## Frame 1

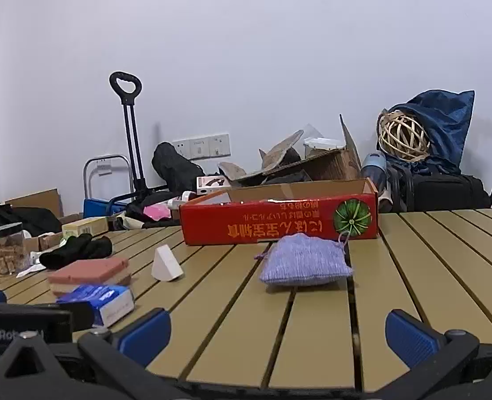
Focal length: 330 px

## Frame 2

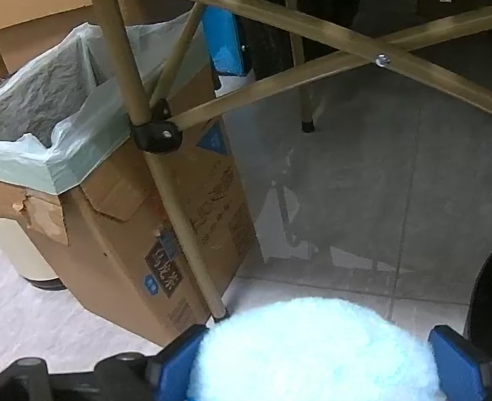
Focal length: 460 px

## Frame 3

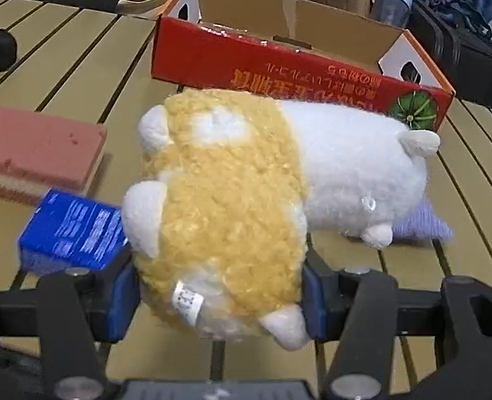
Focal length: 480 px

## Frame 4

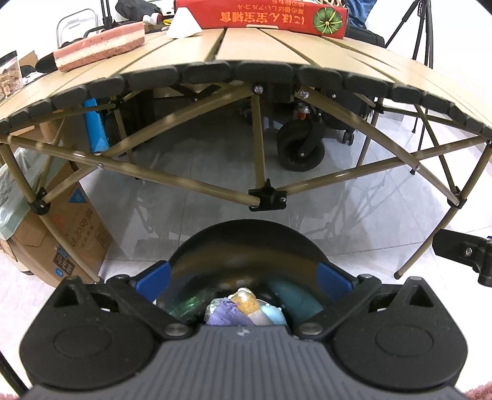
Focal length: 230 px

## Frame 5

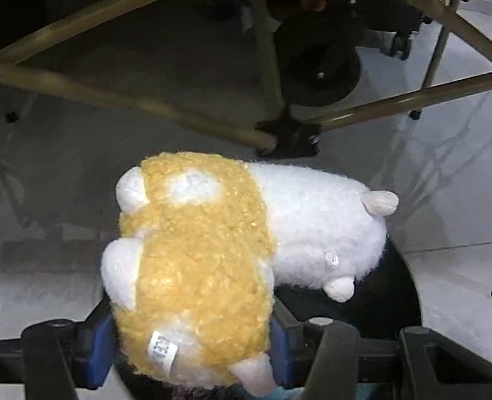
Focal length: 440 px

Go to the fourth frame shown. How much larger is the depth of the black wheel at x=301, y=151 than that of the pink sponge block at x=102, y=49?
554 mm
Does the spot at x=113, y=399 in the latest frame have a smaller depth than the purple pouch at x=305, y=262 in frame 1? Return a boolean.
false
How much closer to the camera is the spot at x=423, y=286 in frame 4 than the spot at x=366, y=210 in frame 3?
101 mm
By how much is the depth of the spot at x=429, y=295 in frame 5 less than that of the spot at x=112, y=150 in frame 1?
833 mm
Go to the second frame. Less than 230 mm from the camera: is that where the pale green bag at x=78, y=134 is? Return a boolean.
false
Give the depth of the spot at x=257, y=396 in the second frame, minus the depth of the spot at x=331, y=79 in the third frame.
-363 mm
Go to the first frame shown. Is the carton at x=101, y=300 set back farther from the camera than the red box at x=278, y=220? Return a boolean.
false
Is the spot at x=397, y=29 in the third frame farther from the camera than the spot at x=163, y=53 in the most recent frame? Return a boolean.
false
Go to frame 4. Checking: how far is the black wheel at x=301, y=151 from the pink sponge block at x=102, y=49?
647 mm
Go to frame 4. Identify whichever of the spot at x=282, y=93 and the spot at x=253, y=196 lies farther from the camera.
the spot at x=253, y=196
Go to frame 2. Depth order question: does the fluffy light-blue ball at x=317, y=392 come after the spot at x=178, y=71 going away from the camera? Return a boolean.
false
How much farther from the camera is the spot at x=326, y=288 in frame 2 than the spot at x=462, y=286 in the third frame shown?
500 mm
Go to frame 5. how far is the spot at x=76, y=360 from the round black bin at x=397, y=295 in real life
261 mm
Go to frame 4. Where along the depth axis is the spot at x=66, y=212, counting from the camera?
389 mm
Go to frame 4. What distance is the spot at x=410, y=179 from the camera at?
799 mm
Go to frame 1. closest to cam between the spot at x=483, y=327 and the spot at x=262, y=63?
the spot at x=483, y=327
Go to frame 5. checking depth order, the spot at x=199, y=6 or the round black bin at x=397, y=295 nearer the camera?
the round black bin at x=397, y=295
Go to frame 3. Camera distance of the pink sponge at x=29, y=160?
280 mm
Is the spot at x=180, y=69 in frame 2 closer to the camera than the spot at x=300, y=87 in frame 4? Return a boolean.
false
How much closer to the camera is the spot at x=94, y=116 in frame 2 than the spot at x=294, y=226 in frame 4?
279 mm
